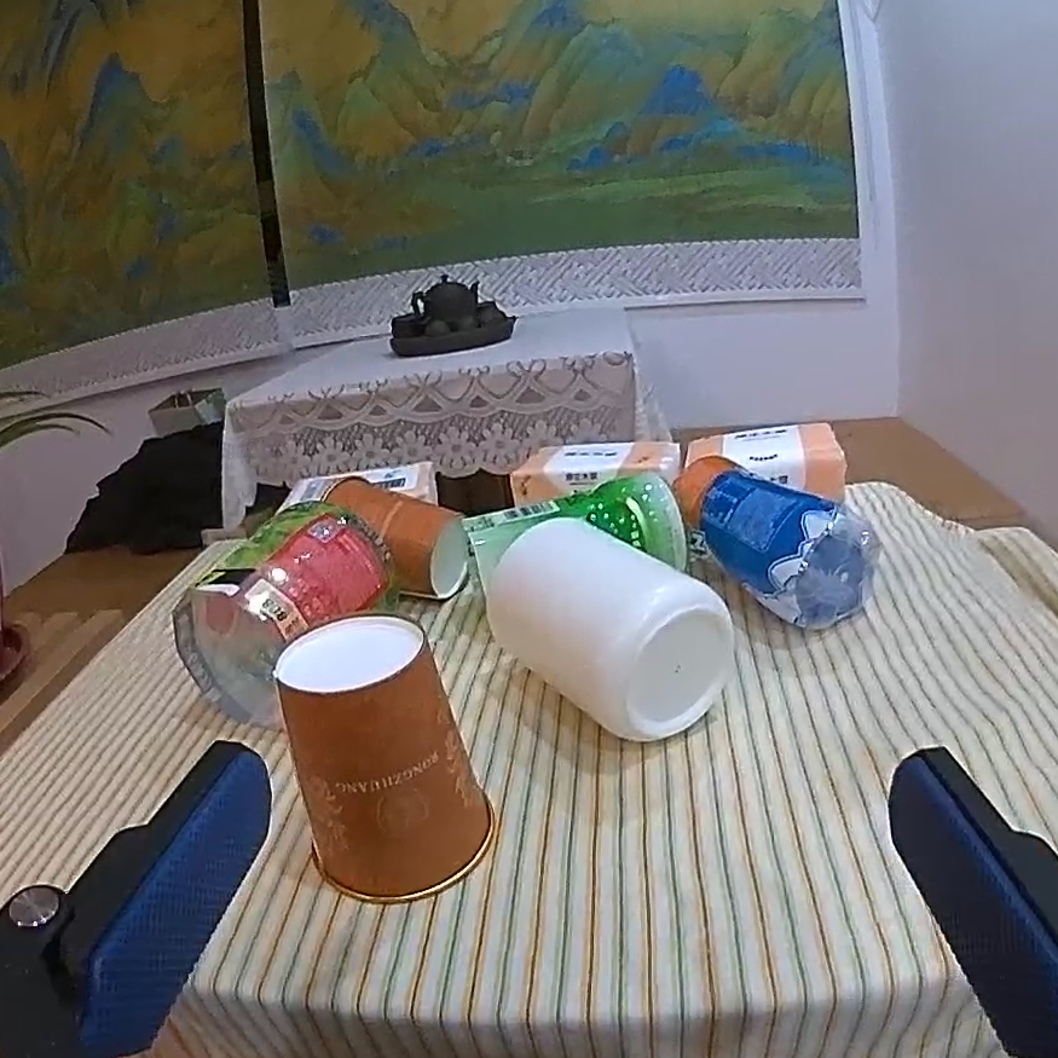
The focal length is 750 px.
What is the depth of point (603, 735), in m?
0.318
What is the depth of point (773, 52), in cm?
151.7
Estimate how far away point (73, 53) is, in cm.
147.3
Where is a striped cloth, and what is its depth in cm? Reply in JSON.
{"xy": [691, 925], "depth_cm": 21.7}
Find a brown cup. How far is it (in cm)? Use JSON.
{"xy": [394, 805], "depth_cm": 22.8}
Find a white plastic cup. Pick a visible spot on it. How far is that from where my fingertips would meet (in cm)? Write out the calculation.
Where the fingertips would meet: pixel (583, 738), depth: about 12.9 cm
White plastic cup: pixel (636, 642), depth: about 27.7 cm
Forward = object depth - fingertip depth = 27.7 - 12.9 = 14.8 cm
Right of the fingertips: about 2.1 cm
Down from the fingertips: about 0.5 cm
Straight-line distance = sqrt(forward^2 + right^2 + down^2) = sqrt(14.8^2 + 2.1^2 + 0.5^2) = 15.0 cm
